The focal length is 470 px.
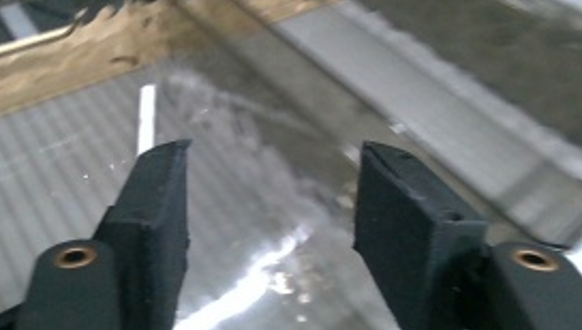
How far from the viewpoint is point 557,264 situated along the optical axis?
0.237 feet

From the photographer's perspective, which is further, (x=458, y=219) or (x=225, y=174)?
(x=225, y=174)

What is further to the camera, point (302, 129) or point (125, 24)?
point (125, 24)

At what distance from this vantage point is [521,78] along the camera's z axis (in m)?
0.315

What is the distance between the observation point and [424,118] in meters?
0.325

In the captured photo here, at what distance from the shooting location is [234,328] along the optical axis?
0.207 metres

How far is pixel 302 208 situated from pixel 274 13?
20.7 centimetres

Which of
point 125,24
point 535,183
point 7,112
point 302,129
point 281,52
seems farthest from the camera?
point 535,183

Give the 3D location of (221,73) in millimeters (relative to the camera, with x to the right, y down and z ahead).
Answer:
(-36, -46, 231)

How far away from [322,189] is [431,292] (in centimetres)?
13.0

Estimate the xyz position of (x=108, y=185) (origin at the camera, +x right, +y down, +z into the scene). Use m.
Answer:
(-0.098, 0.011, 0.239)

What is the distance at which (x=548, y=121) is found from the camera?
0.315m

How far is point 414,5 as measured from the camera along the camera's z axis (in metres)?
0.350

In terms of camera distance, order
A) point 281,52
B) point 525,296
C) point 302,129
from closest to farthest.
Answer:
point 525,296
point 302,129
point 281,52

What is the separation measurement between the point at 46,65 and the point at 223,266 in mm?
164

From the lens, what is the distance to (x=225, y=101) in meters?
0.239

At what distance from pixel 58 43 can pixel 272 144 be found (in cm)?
15.2

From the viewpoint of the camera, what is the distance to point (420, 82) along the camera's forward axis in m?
0.350

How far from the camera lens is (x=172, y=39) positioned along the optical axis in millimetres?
257

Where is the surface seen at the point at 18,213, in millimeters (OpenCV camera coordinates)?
(-137, 24, 219)

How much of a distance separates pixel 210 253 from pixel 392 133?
103 millimetres

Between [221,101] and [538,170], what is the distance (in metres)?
0.205
